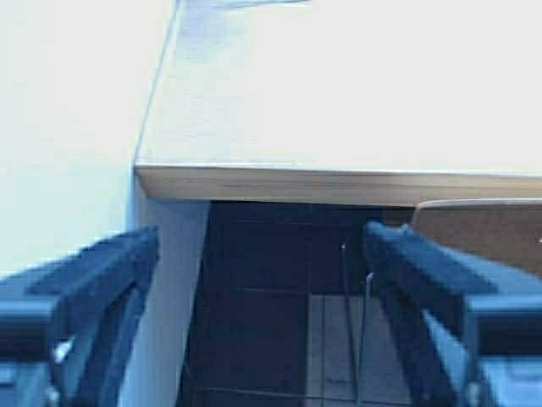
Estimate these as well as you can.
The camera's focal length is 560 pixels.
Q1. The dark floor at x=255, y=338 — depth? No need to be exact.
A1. roughly 1.40 m

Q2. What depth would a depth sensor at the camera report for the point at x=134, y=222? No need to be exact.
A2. roughly 0.88 m

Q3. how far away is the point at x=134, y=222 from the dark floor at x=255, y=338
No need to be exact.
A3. roughly 0.62 m

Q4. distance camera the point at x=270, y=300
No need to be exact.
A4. roughly 1.46 m

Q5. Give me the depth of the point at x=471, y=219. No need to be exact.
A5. roughly 0.68 m

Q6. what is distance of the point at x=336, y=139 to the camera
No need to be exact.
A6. roughly 0.87 m

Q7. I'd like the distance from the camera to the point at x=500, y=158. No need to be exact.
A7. roughly 0.84 m

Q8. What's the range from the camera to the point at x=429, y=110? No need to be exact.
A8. roughly 0.89 m

